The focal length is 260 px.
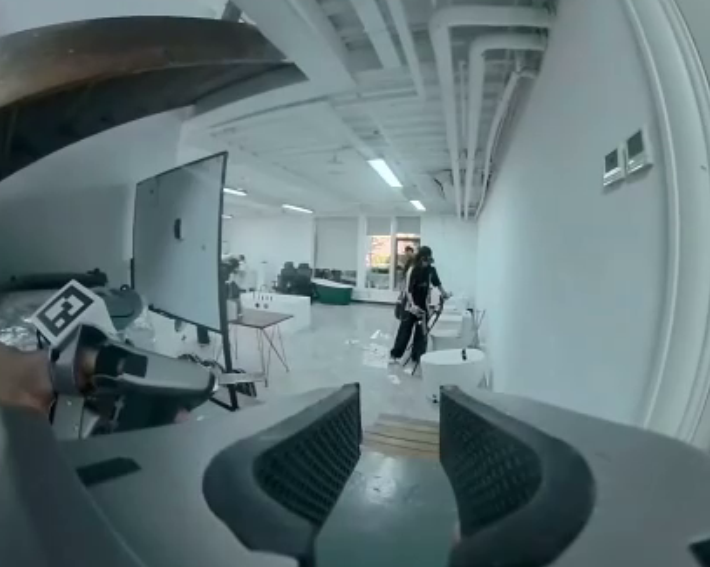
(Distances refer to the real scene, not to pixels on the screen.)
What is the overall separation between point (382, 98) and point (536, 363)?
183.9 cm

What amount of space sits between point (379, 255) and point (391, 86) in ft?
10.633

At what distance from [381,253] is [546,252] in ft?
11.827

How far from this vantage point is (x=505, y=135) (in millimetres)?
1883

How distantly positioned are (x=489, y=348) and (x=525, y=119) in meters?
2.417

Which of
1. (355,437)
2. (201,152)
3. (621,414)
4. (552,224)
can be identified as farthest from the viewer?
(201,152)

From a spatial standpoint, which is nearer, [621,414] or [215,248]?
[621,414]

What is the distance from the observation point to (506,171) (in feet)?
6.486

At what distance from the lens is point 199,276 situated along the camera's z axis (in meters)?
1.306

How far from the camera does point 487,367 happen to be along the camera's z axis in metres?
2.656

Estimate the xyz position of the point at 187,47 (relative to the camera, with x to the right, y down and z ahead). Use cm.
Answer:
(-65.9, -83.7, 69.7)

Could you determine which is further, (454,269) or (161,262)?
(454,269)

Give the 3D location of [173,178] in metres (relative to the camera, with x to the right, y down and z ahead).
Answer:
(-1.105, -0.596, 1.390)

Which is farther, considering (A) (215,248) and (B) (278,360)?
(B) (278,360)

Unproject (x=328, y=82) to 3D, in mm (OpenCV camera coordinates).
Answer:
(-209, -1285, 1445)

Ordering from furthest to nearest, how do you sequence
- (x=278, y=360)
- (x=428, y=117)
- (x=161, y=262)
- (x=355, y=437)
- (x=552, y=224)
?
(x=278, y=360) > (x=428, y=117) > (x=161, y=262) > (x=552, y=224) > (x=355, y=437)

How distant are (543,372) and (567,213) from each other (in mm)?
689

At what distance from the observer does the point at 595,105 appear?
0.450m

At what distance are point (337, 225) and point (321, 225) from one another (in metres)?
0.287

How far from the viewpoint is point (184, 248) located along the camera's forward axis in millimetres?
1356

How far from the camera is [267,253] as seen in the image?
474.8 cm

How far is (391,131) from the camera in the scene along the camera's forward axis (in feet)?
7.695

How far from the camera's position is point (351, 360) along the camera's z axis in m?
3.609
